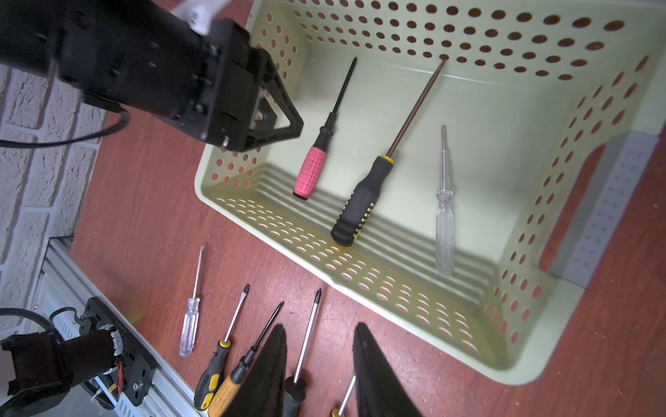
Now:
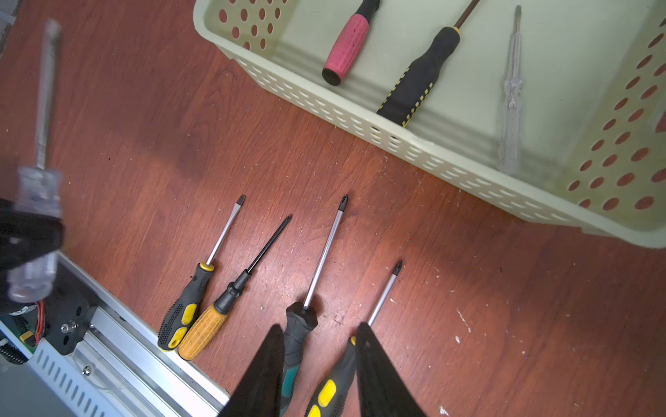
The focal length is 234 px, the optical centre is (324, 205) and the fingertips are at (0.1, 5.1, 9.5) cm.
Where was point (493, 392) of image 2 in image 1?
out of view
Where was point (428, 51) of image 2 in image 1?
[367, 176]
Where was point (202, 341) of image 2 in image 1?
[223, 405]
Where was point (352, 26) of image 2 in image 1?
[311, 158]
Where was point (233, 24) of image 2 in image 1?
[224, 175]
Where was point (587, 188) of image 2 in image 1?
[499, 300]
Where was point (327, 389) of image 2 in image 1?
out of view
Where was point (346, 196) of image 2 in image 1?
[319, 290]
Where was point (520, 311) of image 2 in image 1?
[473, 396]
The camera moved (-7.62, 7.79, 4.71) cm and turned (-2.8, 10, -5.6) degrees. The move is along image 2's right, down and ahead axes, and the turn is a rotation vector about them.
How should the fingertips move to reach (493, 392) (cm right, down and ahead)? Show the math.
Match in image 1: out of view, so can't triangulate
Depth ≈ 18.4 cm
Right of the camera ≈ 13.4 cm
Down from the camera ≈ 13.7 cm
From the fingertips = (right, down, depth) - fingertips = (13.4, 13.7, 18.4) - (0.1, 5.1, 9.5) = (13.3, 8.6, 8.9) cm
Would closing now pinch that exact spot? no
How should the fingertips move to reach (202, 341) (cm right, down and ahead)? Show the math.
Match in image 1: (223, 405)
Lens distortion: small, but non-square pixels can throw off triangulation
Depth ≈ 21.8 cm
Right of the camera ≈ -11.4 cm
Down from the camera ≈ 11.8 cm
From the fingertips = (right, down, depth) - fingertips = (-11.4, 11.8, 21.8) - (0.1, 5.1, 9.5) = (-11.5, 6.7, 12.3) cm
Would closing now pinch that exact spot? no
